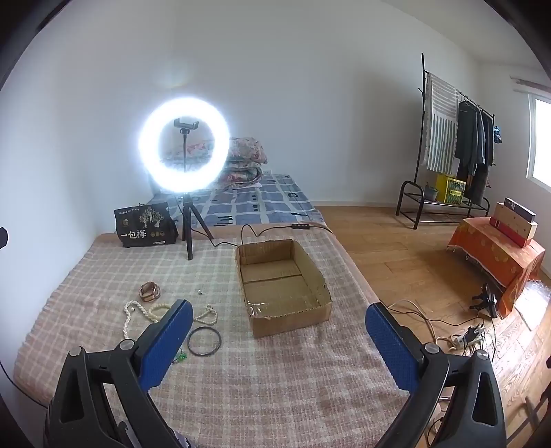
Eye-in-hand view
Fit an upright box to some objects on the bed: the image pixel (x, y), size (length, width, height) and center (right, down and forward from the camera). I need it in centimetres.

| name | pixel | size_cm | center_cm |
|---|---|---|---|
| cardboard box | [283, 289] | [26.8, 17.9, 6.4] | [1.1, 13.3, 47.9] |

